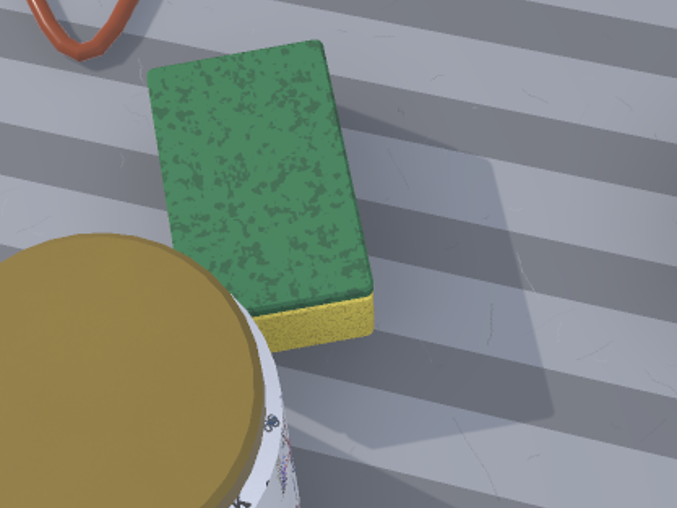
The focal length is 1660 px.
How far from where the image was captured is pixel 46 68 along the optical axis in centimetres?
55.8

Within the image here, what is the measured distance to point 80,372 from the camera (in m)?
0.387

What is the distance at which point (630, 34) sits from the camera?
55.7cm

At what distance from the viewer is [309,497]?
0.499 m

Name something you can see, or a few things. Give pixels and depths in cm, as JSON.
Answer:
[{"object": "jar", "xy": [112, 447], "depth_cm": 38.0}, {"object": "sponge", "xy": [265, 189], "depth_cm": 49.5}]

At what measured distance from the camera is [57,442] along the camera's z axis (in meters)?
0.381

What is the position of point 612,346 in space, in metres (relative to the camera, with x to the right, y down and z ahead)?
(0.083, 0.028, 0.515)

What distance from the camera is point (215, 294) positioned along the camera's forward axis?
1.293 feet

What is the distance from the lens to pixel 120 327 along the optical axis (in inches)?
15.41

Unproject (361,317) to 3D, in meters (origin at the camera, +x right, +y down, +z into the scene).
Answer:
(0.007, 0.019, 0.500)

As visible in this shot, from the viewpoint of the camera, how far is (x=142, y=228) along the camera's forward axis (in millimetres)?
534
